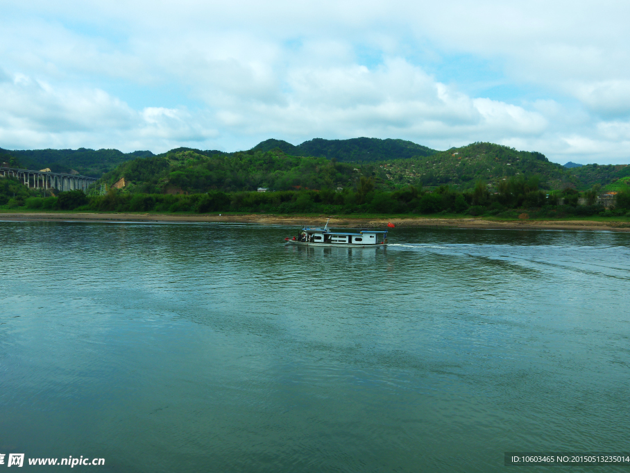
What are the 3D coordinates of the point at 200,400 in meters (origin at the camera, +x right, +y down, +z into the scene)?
(-4.34, 6.20, 15.68)

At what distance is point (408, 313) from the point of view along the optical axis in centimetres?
2724

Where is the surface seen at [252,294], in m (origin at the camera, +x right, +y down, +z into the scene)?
(-4.84, 4.47, 32.01)

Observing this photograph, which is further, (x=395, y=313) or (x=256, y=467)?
(x=395, y=313)

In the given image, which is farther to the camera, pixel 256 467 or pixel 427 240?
pixel 427 240

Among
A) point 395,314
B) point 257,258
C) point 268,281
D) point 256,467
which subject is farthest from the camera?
point 257,258

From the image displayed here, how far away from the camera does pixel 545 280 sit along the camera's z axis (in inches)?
1547

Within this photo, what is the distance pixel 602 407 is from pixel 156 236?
72873mm

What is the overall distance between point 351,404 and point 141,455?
722cm

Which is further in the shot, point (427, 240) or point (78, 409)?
point (427, 240)

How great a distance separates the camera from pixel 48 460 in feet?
40.3

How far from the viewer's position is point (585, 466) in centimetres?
1244

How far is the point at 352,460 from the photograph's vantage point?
12.4 m

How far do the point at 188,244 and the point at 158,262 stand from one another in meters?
18.1

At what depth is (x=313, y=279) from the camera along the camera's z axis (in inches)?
1514

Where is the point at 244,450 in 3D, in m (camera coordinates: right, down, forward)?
(-2.18, 6.61, 12.82)

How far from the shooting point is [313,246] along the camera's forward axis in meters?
64.3

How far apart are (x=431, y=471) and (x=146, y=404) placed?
10180 mm

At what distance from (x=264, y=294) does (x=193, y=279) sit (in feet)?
29.2

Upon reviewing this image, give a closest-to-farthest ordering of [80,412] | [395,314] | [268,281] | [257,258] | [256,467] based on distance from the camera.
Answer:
1. [256,467]
2. [80,412]
3. [395,314]
4. [268,281]
5. [257,258]

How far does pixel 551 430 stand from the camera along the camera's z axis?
14.0 m

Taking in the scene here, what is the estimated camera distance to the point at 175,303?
1151 inches

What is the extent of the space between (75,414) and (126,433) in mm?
2423
